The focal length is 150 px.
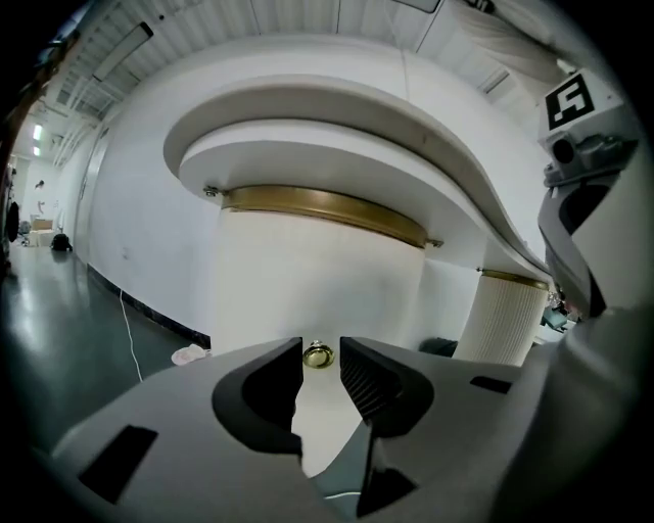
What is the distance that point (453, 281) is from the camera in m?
0.688

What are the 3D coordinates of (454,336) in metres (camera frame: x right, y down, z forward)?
(0.776, 0.446, 0.716)

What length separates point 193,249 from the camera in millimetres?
655

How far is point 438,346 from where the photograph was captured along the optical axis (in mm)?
639

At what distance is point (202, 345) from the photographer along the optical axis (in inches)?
26.88

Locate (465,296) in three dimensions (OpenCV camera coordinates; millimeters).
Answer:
(806, 197, 697)

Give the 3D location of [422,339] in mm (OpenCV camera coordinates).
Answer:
(531, 422, 711)

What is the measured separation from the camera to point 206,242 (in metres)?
0.656

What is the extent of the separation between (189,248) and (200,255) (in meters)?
0.090

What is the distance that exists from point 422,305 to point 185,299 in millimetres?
1270

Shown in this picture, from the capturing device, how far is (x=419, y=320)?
0.698 m

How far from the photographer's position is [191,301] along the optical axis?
673mm

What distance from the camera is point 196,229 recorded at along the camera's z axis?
0.648 m

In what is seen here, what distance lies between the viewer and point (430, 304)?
2.283 ft
